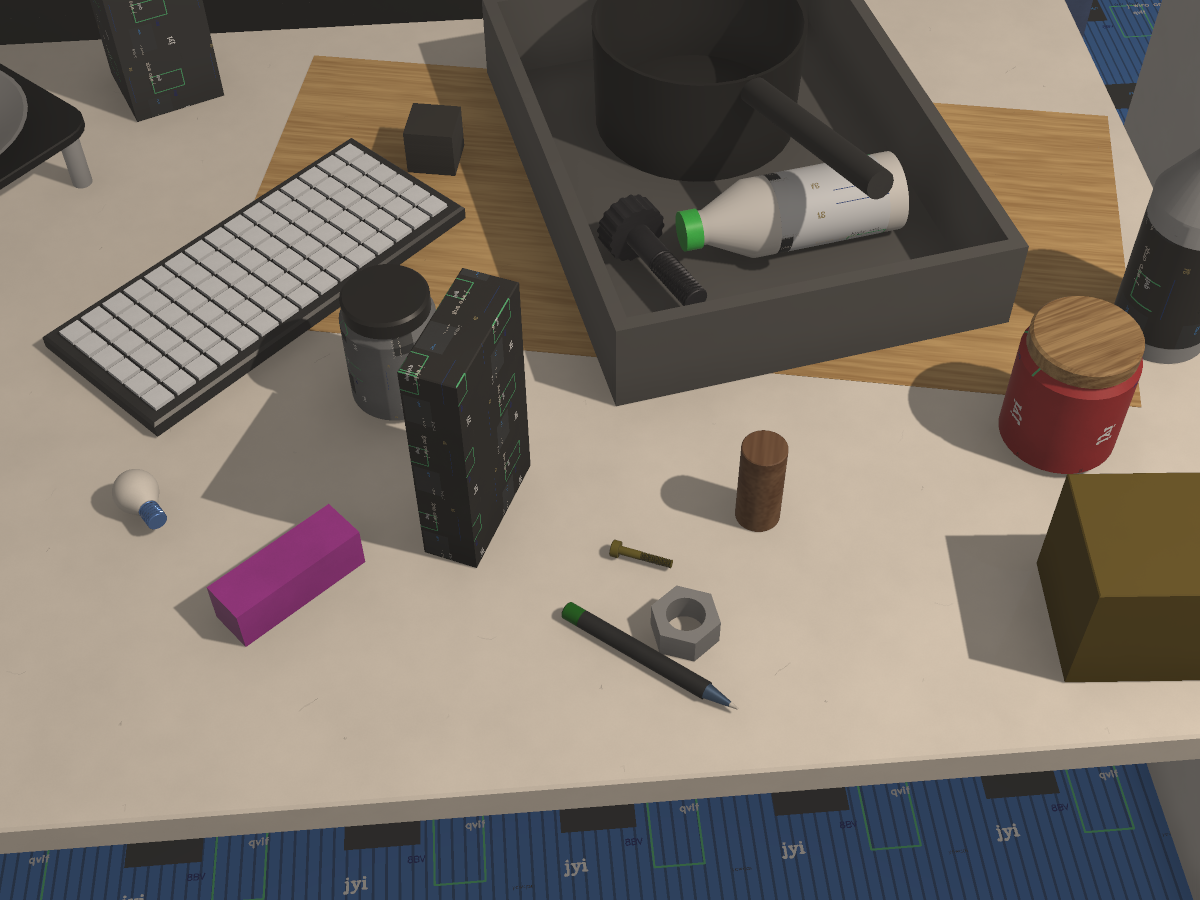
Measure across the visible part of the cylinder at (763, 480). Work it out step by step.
Physical size ≈ 2.9 cm
Edge pixels: (738, 478), (783, 483)
Apparent size = √((783 − 738)² + (483 − 478)²) = 45 px
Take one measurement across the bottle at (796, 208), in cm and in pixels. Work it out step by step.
Physical size ≈ 17.5 cm
Edge pixels: (677, 232), (907, 187)
Apparent size = √((907 − 677)² + (232 − 187)²) = 234 px
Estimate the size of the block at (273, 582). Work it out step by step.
Physical size ≈ 9.9 cm
Edge pixels: (221, 621), (352, 526)
Apparent size = √((352 − 221)² + (621 − 526)²) = 162 px
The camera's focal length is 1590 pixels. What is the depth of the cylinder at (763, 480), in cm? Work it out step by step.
Depth = focal length × physical size / apparent size = 1590 × 2.9 / 45 = 102.5 cm
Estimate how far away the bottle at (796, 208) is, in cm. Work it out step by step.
Depth = focal length × physical size / apparent size = 1590 × 17.5 / 234 = 118.9 cm
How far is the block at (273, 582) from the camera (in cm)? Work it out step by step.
Depth = focal length × physical size / apparent size = 1590 × 9.9 / 162 = 97.2 cm
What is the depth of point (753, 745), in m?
0.939
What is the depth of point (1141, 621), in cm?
91.5
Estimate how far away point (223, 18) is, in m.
1.629
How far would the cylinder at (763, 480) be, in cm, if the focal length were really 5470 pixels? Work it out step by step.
Depth = focal length × physical size / apparent size = 5470 × 2.9 / 45 = 352.5 cm
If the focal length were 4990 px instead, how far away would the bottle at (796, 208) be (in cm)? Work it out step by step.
Depth = focal length × physical size / apparent size = 4990 × 17.5 / 234 = 373.2 cm
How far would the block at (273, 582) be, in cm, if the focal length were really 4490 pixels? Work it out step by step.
Depth = focal length × physical size / apparent size = 4490 × 9.9 / 162 = 274.4 cm
